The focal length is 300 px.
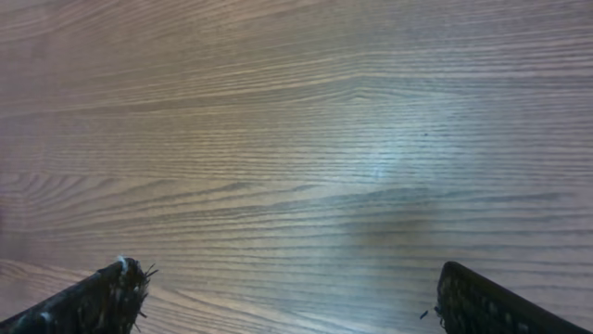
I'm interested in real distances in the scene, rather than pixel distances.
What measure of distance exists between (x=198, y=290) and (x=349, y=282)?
16.2 cm

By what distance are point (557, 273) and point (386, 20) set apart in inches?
9.69

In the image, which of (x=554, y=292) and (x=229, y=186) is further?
(x=229, y=186)

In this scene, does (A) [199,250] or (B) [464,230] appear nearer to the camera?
(B) [464,230]

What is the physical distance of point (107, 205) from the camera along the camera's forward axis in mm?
371

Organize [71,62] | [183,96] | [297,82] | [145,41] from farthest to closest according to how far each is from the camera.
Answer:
[71,62] > [145,41] > [183,96] > [297,82]

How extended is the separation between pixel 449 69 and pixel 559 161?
0.357 ft

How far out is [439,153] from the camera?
9.95 inches

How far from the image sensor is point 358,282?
0.266 metres

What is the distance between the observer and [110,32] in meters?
0.396

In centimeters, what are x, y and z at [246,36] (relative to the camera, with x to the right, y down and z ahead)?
(-5.1, -14.0, 32.5)

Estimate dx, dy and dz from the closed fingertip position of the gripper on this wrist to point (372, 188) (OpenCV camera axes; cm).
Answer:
(7.0, -1.4, 17.4)

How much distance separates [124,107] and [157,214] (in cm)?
14.5

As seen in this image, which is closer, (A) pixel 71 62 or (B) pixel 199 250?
(B) pixel 199 250

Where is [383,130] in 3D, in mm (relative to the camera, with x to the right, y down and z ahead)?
(80, -31, 270)

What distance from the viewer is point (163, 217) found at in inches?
13.46

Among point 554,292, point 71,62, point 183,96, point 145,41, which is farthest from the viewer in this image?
point 71,62

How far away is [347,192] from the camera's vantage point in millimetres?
276

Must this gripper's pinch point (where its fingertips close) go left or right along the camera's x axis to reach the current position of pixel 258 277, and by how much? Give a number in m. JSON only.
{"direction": "left", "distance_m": 0.035}

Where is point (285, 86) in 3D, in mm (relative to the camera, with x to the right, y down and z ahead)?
(-8, -80, 305)

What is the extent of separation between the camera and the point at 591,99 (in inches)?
8.73

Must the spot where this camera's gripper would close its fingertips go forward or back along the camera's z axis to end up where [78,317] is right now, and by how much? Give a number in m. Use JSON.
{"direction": "back", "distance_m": 0.029}

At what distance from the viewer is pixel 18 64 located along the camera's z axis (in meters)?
0.454

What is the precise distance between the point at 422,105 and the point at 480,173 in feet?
0.240

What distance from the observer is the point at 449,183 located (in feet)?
0.816

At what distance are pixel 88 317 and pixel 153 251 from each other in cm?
30.4

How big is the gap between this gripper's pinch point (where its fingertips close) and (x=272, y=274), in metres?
0.212
